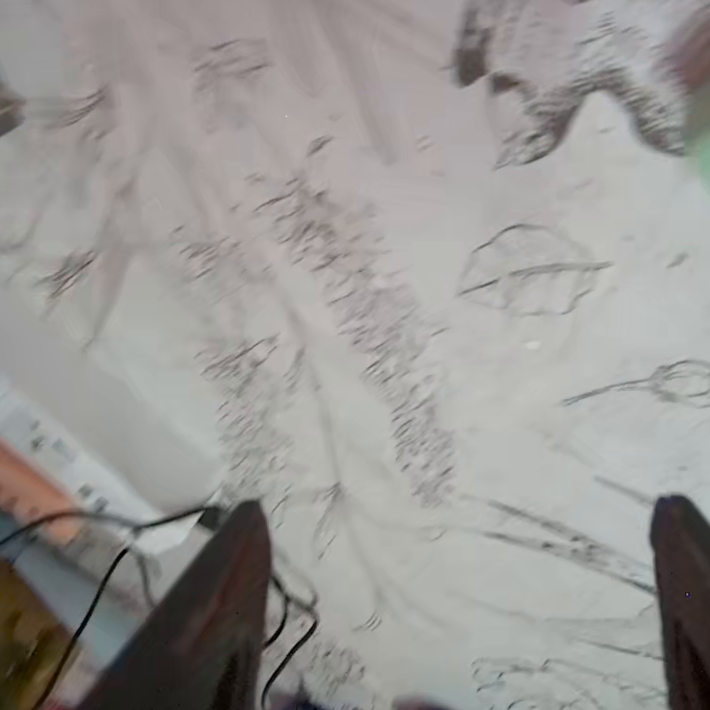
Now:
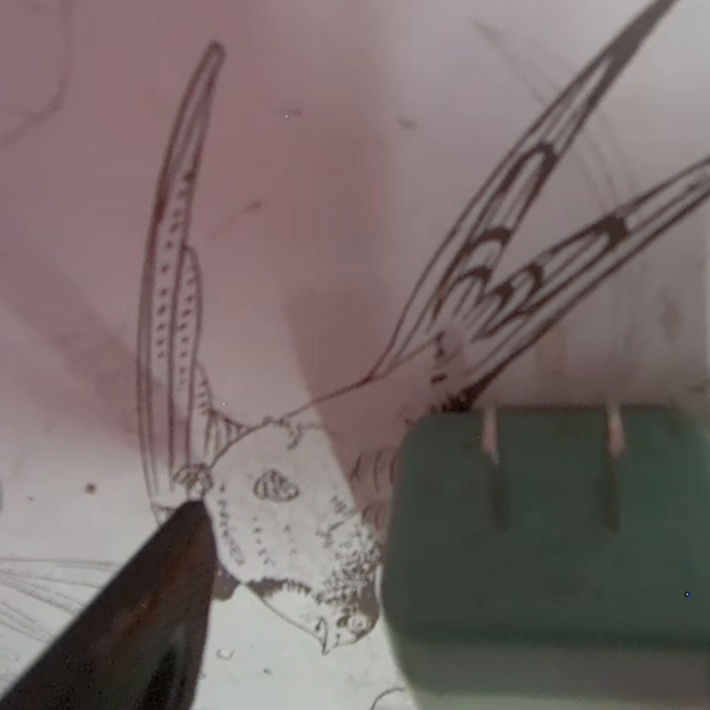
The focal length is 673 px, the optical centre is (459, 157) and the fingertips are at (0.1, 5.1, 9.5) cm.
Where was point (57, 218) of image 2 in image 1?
out of view
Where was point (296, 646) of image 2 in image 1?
[479, 154]
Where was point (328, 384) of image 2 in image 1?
out of view
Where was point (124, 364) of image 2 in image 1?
out of view
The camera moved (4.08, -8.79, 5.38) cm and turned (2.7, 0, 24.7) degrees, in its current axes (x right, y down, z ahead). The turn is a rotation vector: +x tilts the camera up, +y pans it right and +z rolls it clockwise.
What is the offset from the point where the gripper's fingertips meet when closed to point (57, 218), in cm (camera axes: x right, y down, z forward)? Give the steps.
In image 1: out of view, so can't triangulate
Depth by eye: about 8.2 cm
Right of the camera = (x - centre x) * depth / focal length = (57 - 459) * 8.2 / 673 = -4.9 cm
Down from the camera = (y - centre y) * depth / focal length = (218 - 157) * 8.2 / 673 = 0.7 cm
Offset = (right, down, depth) - fingertips = (-4.9, 0.7, 8.2) - (0.1, 5.1, 9.5) = (-5.0, -4.4, -1.3) cm
Would closing now pinch that exact spot? no
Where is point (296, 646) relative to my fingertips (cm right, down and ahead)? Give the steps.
In image 1: (479, 154)
Lens distortion: small
Without the rotation = (479, 154) rotated by (-2.7, 0, -24.7) degrees = (483, 177)
Parallax in y = 177 - 646 = -469 px
Pixels from centre = 177 - 157 = 20 px
Depth = (focal length * move down - pixels from centre * move ahead) / parallax = (673 * (-8.79) - 20 * 5.38) / (-469) = (-5915.67 - 107.6) / (-469) = -6023.27 / (-469) = 12.8 cm
Right of the camera: about -3.1 cm
Down from the camera: about 8.6 cm
Offset = (right, down, depth) - fingertips = (-3.1, 8.6, 12.8) - (0.1, 5.1, 9.5) = (-3.2, 3.5, 3.3) cm
Would closing now pinch that exact spot? no
